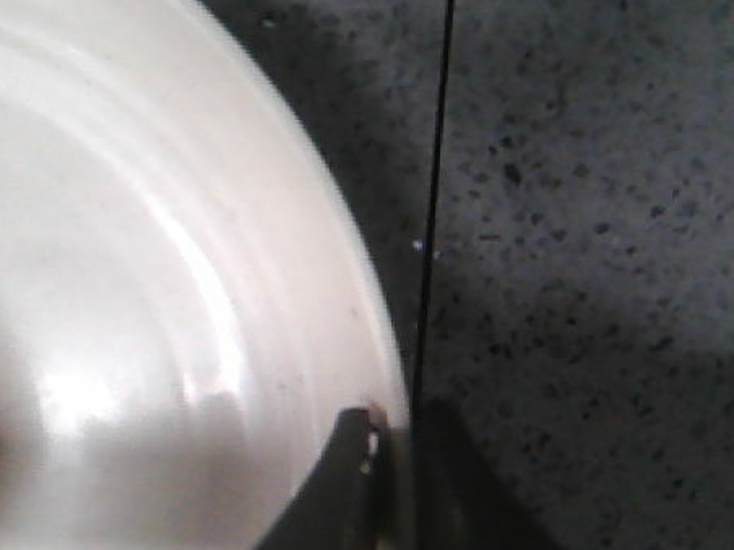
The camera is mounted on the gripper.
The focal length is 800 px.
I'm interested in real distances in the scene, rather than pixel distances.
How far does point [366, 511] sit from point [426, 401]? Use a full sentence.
The 3D distance between point [426, 401] and point [366, 511] comes to 5.8 centimetres.
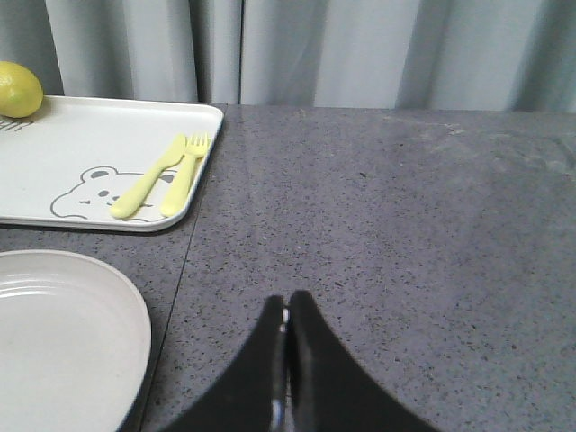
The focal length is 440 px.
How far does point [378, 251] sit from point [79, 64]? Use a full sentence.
The 3D distance between point [79, 64] and point [378, 251] comes to 49.0 centimetres.
